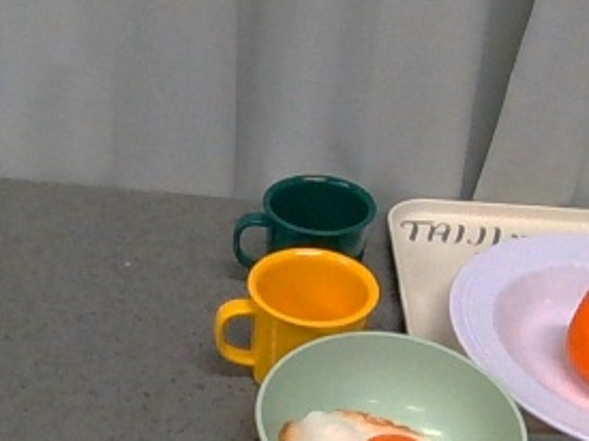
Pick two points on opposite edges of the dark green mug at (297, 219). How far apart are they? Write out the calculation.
Real size ≈ 9.4 cm
Edges: (236, 224), (375, 213)
Apparent size = √((375 - 236)² + (224 - 213)²) = 139 px
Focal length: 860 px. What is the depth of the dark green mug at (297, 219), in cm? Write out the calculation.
Distance from the camera = focal length × real size / apparent size = 860 × 9.4 / 139 = 58.2 cm
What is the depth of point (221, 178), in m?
0.710
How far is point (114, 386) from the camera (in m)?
0.517
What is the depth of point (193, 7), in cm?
62.9
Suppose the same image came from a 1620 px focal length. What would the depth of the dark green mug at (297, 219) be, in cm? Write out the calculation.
Distance from the camera = focal length × real size / apparent size = 1620 × 9.4 / 139 = 109.6 cm
